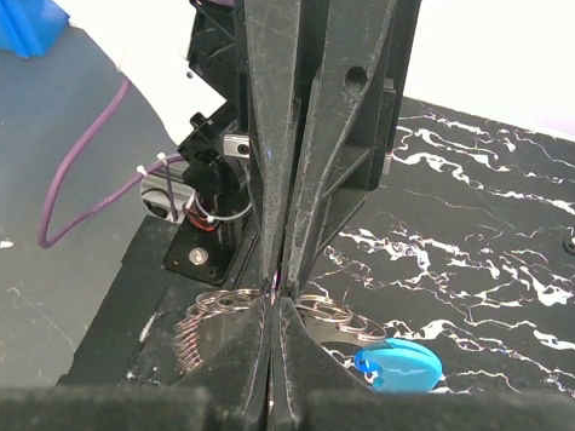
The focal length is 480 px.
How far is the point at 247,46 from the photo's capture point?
0.172m

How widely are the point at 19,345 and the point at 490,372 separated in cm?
45.9

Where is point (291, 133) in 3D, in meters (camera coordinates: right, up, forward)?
(0.001, 0.029, 0.170)

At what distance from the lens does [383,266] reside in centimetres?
51.2

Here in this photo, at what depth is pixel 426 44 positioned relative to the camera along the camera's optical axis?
0.645 m

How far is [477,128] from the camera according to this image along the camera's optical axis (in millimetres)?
631

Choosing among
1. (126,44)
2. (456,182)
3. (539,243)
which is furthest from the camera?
(456,182)

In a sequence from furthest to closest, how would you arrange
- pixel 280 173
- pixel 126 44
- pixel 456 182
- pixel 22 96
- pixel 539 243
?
pixel 22 96
pixel 456 182
pixel 539 243
pixel 126 44
pixel 280 173

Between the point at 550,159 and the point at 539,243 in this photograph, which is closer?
the point at 539,243

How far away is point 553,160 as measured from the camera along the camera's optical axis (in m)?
0.609

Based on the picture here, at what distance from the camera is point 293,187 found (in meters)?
0.170

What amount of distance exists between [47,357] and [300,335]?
0.421 meters

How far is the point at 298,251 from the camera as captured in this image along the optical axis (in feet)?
0.519

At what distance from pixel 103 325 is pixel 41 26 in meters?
0.437

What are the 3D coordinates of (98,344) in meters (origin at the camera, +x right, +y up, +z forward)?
(-0.184, -0.125, 0.450)

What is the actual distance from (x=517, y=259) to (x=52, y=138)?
569 mm

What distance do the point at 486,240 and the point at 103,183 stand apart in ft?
1.460

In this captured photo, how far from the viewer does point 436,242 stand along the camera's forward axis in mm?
533

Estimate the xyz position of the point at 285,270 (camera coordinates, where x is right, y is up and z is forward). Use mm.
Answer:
(-1, -19, 159)

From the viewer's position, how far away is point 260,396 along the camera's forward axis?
0.073 meters

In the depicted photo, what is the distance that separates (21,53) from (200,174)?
409 millimetres

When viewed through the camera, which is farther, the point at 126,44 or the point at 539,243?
the point at 539,243
